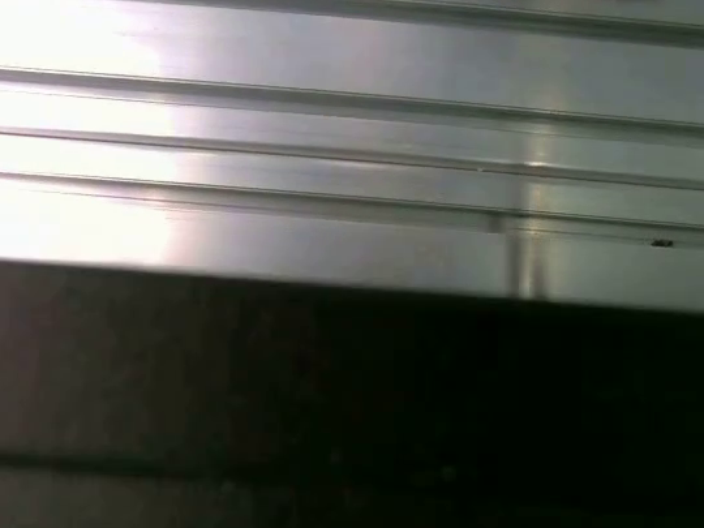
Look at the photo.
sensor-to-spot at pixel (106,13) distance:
19.9 cm
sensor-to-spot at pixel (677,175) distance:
20.3 cm
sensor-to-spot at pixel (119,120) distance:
19.9 cm
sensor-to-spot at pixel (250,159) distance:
20.1 cm
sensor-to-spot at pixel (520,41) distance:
20.2 cm
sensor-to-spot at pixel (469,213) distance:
20.2 cm
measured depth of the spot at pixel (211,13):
19.9 cm
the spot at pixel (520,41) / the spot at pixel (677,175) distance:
8.1 cm
